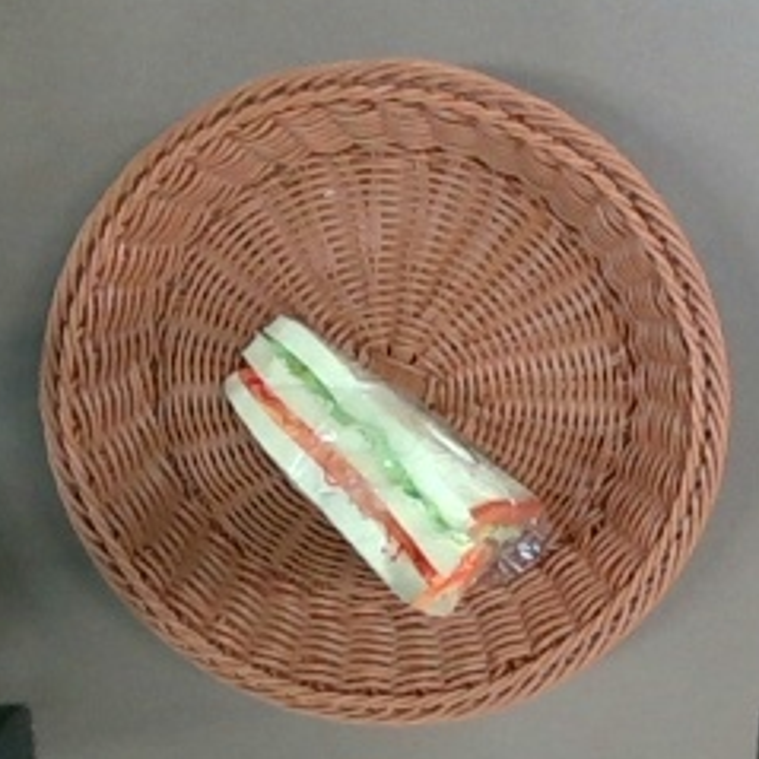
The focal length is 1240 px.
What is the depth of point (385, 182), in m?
0.544
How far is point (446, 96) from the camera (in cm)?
49.2
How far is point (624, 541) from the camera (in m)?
0.554
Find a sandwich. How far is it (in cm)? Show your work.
Location: (385, 465)
Endpoints: (326, 517), (427, 416)
Size in pixels = sqrt((427 - 326)**2 + (517 - 416)**2) = 143 px
Physical size ~ 5.8 cm
Depth = focal length * physical size / size in pixels = 1240 * 5.8 / 143 = 50.3 cm
